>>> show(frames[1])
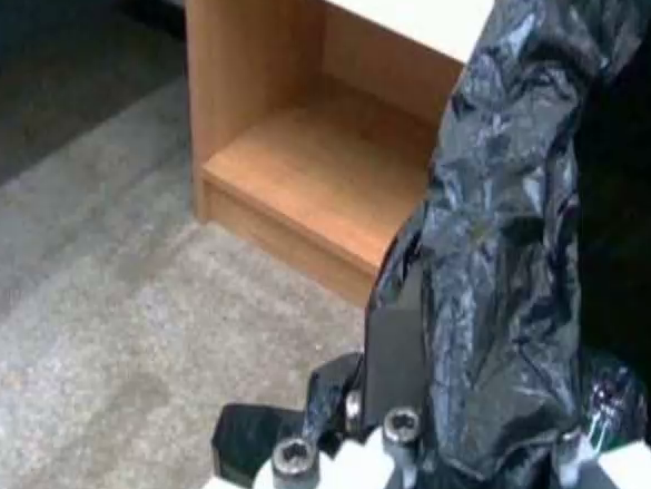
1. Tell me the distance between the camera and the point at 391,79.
Roughly 872 millimetres.
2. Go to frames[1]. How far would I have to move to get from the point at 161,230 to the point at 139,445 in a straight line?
Roughly 256 millimetres.
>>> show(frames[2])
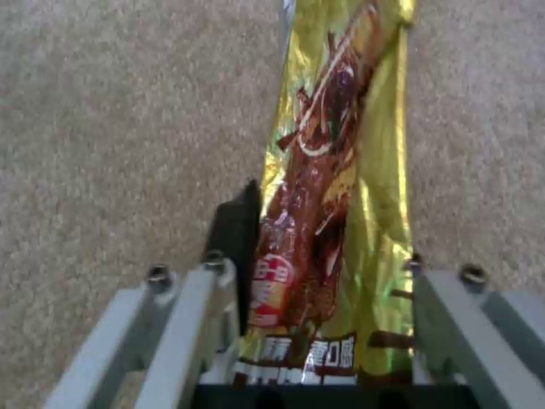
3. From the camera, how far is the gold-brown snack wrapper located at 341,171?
Roughly 116 millimetres.
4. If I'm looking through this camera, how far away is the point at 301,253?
Roughly 106 millimetres.
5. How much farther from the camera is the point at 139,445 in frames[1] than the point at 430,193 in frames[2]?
392 millimetres.
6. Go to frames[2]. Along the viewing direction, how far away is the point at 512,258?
Roughly 134 millimetres.
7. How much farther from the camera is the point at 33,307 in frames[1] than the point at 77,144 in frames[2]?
487 millimetres.
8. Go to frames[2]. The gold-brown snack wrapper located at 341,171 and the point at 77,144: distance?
Roughly 136 millimetres.
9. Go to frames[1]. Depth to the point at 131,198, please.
Roughly 768 millimetres.
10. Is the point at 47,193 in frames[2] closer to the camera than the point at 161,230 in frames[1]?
Yes.
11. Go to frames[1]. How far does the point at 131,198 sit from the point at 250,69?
Roughly 206 millimetres.
